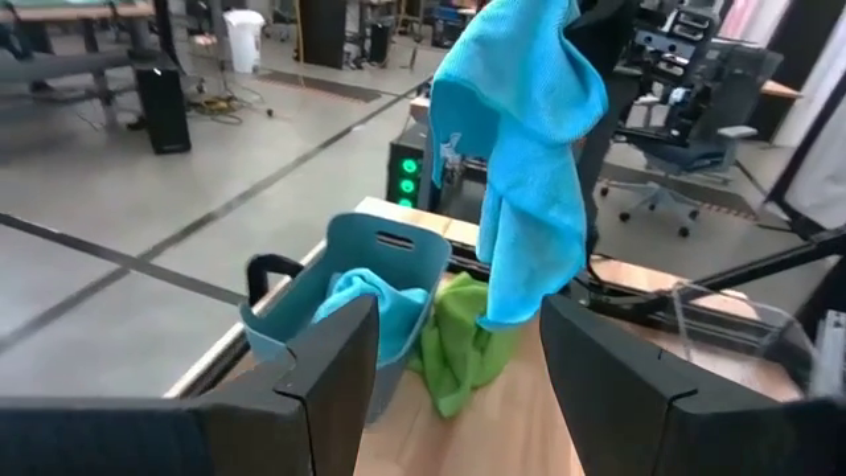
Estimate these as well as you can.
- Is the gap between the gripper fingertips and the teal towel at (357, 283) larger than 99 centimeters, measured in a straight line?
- nope
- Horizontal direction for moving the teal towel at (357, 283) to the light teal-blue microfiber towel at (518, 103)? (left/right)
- right
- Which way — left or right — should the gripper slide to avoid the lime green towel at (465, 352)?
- left
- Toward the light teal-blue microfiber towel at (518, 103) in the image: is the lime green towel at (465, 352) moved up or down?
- up
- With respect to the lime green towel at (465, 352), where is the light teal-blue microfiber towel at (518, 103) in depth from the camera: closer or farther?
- closer
